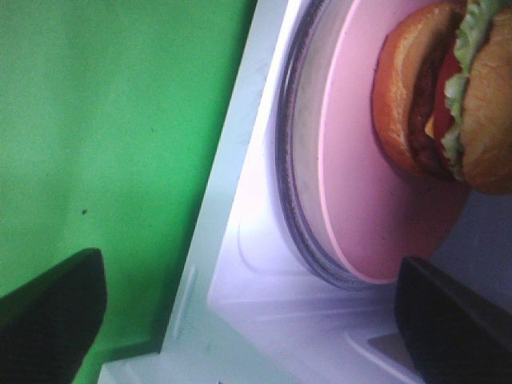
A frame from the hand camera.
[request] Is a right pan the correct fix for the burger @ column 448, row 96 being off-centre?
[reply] Yes
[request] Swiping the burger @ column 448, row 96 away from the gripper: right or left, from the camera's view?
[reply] Right
